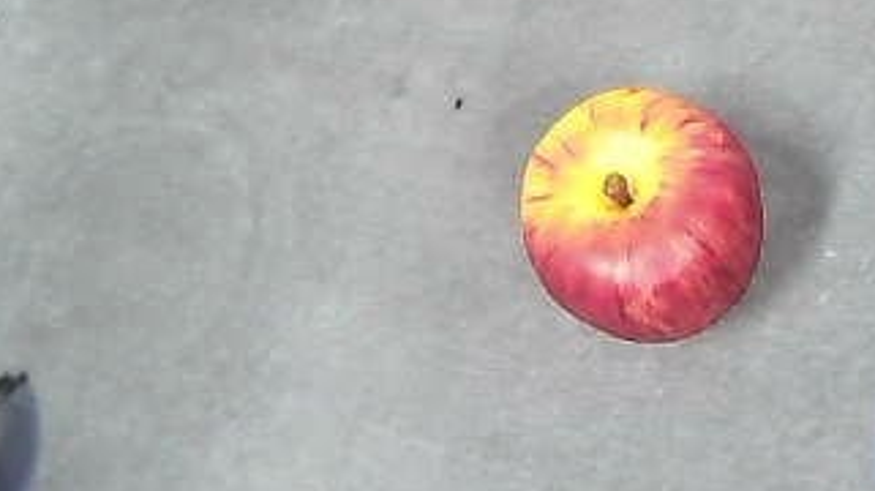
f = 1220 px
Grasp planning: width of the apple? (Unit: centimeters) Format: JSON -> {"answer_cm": 6.8}
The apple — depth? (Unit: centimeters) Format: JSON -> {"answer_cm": 34.8}
